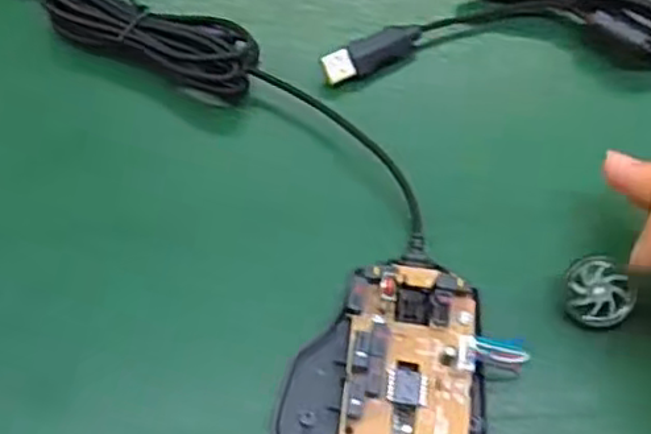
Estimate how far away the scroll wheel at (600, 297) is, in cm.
29.4
